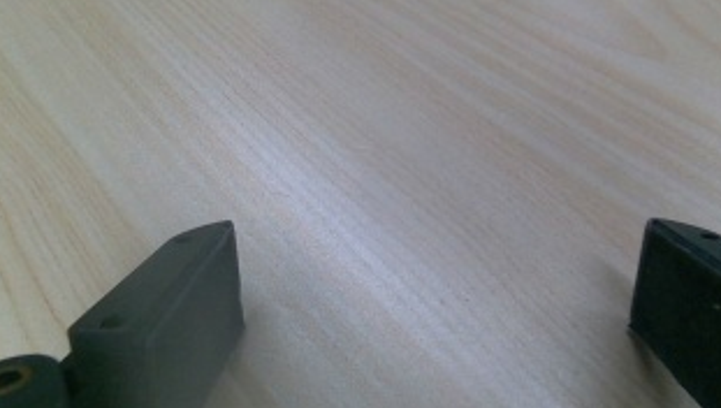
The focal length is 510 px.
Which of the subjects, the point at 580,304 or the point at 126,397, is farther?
the point at 580,304

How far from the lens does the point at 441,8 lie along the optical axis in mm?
148

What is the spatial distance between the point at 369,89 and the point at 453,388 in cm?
7.8

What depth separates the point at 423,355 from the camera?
0.100 m

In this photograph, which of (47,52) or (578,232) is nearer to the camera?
(578,232)

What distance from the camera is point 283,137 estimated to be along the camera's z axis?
0.420ft

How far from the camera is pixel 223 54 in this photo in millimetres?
144

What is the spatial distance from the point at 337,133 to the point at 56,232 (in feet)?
0.223

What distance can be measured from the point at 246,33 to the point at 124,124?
42mm

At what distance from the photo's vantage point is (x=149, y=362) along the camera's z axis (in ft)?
0.203

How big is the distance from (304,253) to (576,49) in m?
0.094

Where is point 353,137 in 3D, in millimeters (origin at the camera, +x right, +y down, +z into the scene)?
(-1, -16, 127)

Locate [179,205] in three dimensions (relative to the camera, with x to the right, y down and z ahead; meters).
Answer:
(-0.042, 0.000, 0.119)

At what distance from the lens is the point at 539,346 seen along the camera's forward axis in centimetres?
9.9

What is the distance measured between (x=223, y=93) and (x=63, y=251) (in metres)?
0.054

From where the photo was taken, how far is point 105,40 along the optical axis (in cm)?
14.9

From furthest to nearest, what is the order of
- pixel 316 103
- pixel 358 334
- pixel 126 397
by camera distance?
1. pixel 316 103
2. pixel 358 334
3. pixel 126 397

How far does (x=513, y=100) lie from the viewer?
0.130 metres

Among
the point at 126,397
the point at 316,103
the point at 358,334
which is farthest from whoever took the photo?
the point at 316,103

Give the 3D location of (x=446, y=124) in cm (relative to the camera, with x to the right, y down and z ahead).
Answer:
(2.2, -2.0, 12.7)

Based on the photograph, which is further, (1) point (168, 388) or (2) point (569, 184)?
(2) point (569, 184)

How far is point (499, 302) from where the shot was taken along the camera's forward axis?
0.342ft
